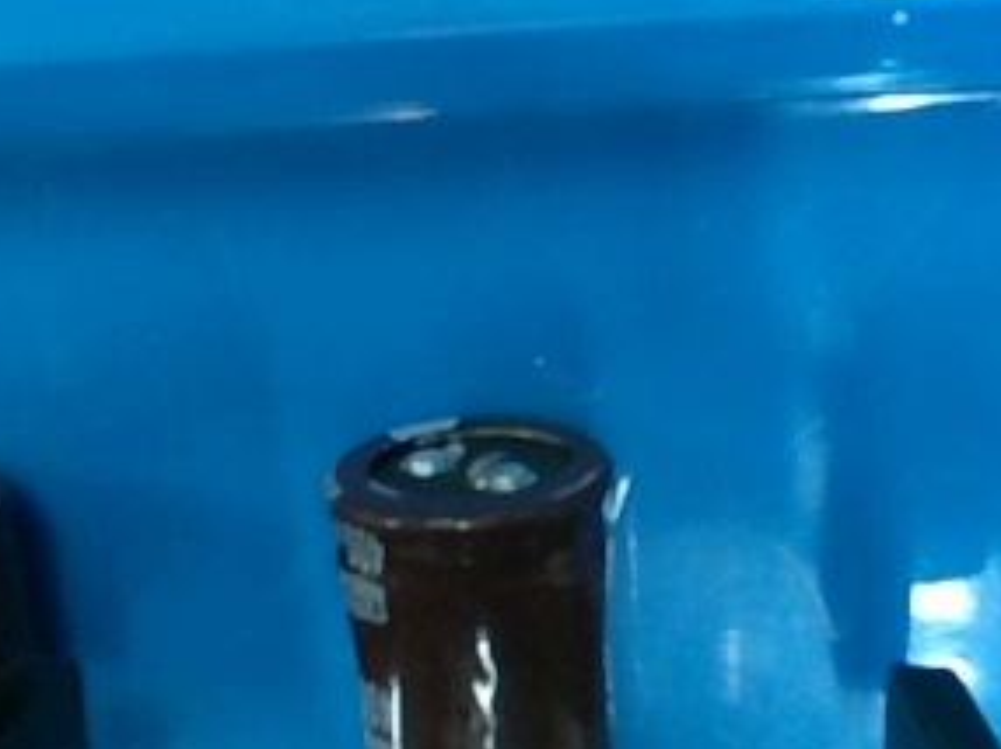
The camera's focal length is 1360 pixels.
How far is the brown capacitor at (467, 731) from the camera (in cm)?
14.1
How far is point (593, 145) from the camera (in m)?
0.149
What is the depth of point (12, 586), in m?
0.153
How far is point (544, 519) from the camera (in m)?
0.131
